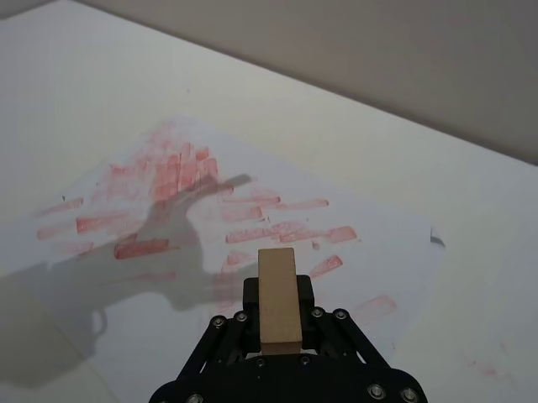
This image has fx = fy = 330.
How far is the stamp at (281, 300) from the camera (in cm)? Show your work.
Actual span ≈ 1.8 cm
Edges: (258, 302), (298, 300)
Apparent span = √((298 − 258)² + (302 − 300)²) = 40 px
Distance from the camera = focal length × actual span / apparent span = 330 × 1.8 / 40 = 14.8 cm
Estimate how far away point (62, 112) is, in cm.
37.4
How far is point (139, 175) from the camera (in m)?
0.301
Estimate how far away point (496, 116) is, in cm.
27.1
